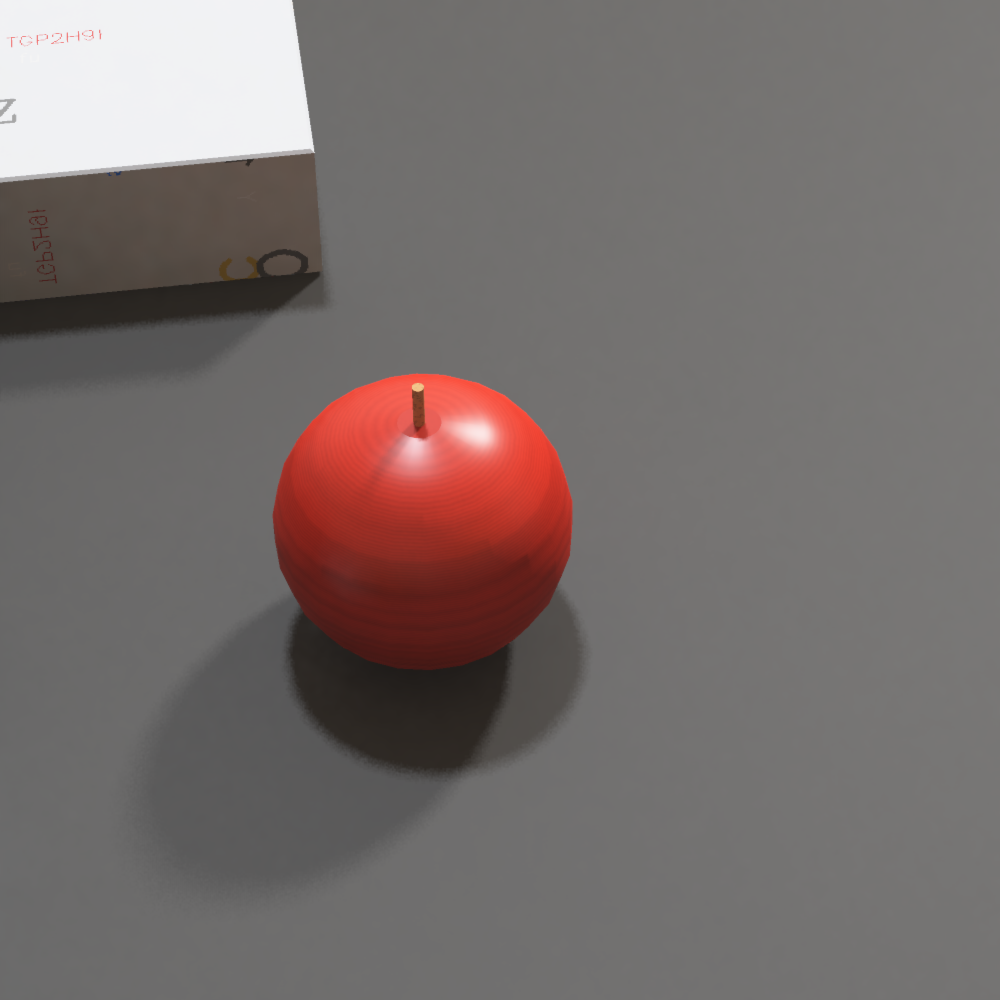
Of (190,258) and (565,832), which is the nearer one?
(565,832)

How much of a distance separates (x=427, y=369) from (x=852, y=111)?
0.485ft

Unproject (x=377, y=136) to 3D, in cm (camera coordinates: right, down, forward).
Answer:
(-3.2, -9.5, 77.0)

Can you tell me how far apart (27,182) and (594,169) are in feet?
0.493

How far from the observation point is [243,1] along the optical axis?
0.746 metres

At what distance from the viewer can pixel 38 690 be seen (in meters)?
0.638

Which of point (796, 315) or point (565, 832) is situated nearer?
point (565, 832)

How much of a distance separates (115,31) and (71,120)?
3.6cm

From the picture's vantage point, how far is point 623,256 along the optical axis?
2.414ft

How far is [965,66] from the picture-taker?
788 millimetres

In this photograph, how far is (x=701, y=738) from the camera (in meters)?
0.627

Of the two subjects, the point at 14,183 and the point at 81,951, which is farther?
the point at 14,183

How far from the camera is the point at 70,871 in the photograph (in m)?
0.604

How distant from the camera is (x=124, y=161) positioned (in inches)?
27.63

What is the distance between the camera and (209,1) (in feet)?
2.447

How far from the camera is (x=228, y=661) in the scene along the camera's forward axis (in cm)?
64.3

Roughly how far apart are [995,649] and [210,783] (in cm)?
17.4

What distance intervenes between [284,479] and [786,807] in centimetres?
12.6

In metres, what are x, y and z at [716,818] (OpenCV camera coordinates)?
(0.045, 0.066, 0.612)

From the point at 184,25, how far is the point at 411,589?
20.3 cm

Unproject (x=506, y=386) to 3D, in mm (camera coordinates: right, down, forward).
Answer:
(2, -27, 703)
